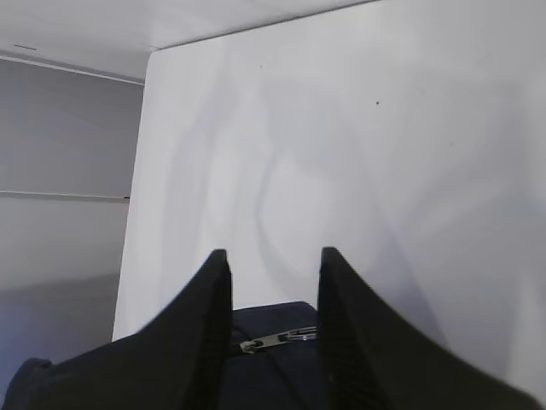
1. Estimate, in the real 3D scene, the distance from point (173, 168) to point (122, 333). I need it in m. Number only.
0.421
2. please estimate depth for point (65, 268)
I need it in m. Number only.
1.341
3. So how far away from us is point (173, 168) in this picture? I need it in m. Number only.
0.643
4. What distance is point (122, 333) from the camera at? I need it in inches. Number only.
33.9
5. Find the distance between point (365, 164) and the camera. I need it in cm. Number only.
27.8
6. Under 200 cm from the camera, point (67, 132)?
yep
